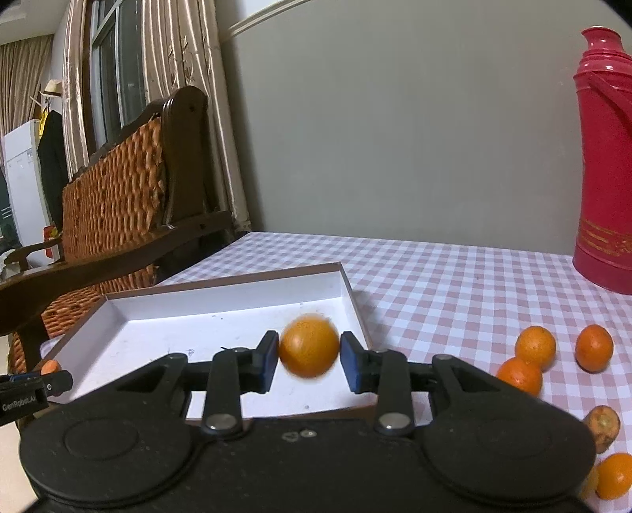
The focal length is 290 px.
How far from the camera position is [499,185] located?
0.407 m

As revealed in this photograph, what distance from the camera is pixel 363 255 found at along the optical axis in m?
0.478

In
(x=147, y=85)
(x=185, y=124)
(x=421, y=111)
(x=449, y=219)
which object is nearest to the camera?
(x=421, y=111)

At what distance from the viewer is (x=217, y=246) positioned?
27.12 inches

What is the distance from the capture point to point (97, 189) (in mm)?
915

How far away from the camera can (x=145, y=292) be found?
1.134ft

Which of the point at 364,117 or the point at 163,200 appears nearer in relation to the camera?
the point at 364,117

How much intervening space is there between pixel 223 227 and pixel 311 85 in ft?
1.264

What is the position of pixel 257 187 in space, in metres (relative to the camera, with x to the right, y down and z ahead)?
(-0.129, -0.202, 0.715)

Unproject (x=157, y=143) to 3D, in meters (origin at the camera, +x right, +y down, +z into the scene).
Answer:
(-0.364, -0.299, 0.597)

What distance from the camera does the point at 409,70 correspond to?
1.357 ft

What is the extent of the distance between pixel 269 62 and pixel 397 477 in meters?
0.729

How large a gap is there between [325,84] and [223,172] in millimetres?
331

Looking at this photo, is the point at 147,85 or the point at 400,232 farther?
the point at 147,85

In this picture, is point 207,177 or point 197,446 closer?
point 197,446

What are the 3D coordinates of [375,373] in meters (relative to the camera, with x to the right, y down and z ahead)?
(0.023, 0.036, 0.095)

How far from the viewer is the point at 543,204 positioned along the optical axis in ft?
1.212

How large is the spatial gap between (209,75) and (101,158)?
689mm

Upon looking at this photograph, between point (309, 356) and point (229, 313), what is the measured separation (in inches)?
9.45

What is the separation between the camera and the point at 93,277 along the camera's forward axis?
0.417m

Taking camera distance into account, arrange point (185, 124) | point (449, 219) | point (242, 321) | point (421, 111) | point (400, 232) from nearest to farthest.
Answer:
point (242, 321) < point (421, 111) < point (449, 219) < point (400, 232) < point (185, 124)

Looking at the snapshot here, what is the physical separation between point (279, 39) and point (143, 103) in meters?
1.052

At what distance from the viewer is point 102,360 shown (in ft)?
0.905
